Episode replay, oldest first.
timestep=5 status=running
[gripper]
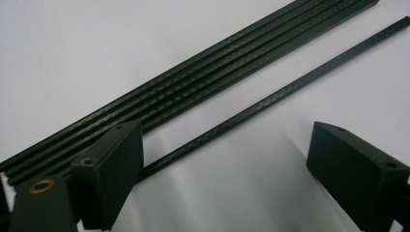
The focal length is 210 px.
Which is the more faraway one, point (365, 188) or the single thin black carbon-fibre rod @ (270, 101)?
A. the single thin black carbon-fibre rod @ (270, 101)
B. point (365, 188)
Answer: A.
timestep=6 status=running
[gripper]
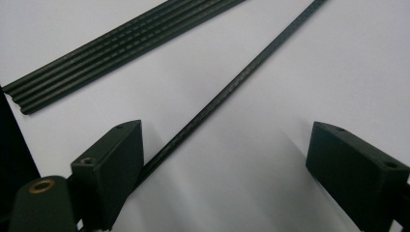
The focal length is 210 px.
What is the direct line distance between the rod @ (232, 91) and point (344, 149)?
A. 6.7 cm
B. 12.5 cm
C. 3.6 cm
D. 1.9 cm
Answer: A.
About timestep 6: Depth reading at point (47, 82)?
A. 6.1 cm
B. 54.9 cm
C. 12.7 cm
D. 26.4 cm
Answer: C.
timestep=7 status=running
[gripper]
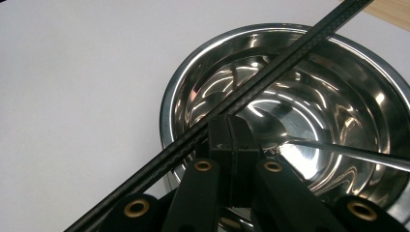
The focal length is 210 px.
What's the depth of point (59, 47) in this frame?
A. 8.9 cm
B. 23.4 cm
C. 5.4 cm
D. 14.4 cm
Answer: B.
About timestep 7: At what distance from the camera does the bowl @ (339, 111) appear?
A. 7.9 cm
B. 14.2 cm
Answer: B.
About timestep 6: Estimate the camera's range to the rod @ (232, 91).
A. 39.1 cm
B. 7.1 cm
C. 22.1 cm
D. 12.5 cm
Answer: D.
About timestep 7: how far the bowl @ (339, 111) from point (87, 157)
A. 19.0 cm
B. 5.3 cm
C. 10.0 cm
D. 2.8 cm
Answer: A.
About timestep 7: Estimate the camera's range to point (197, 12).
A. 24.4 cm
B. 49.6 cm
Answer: A.
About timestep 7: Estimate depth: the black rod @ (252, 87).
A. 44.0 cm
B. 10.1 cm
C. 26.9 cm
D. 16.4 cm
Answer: B.
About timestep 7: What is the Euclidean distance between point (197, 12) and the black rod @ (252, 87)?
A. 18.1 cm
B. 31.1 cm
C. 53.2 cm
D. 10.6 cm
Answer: A.
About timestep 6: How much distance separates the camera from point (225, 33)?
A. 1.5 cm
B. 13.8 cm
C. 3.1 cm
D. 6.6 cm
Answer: B.
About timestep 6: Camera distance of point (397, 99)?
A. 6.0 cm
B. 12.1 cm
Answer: B.
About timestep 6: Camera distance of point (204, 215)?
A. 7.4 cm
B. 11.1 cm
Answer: B.
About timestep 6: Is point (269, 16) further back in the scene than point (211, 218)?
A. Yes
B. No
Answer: A.
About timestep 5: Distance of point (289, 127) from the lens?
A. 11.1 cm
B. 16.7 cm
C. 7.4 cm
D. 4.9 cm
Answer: A.
